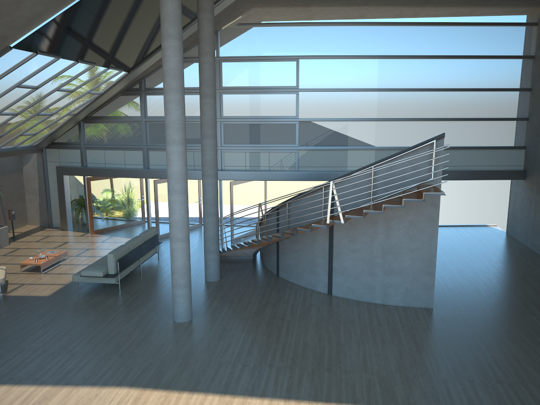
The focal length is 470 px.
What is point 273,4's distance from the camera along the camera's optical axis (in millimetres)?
13403

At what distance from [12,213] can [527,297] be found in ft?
49.4

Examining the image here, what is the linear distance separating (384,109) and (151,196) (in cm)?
1336

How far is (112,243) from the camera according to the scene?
1483 cm

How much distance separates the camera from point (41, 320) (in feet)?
30.4

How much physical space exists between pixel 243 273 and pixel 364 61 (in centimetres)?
736

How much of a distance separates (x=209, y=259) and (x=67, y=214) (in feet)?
25.2

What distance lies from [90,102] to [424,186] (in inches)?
408

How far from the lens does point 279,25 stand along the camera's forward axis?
1398 cm

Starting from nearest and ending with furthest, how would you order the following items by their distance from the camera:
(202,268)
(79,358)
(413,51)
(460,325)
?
1. (79,358)
2. (460,325)
3. (202,268)
4. (413,51)

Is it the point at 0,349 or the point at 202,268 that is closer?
the point at 0,349

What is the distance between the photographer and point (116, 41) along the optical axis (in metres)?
10.9

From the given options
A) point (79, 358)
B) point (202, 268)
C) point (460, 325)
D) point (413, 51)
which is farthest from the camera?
point (413, 51)

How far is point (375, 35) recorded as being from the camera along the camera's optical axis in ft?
46.1

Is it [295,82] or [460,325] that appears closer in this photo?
[460,325]

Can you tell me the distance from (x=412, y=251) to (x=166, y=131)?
5.45 metres

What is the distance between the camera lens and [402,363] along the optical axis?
764cm

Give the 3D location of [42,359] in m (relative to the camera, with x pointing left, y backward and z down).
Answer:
(3.78, -7.77, 2.61)

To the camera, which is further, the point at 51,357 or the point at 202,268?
the point at 202,268

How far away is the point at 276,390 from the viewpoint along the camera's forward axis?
22.6ft

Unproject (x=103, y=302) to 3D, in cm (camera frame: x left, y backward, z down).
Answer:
(361, -1014, 218)

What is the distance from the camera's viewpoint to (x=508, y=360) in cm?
770

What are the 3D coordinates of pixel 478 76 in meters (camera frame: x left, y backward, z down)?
(-6.40, -14.38, -3.87)
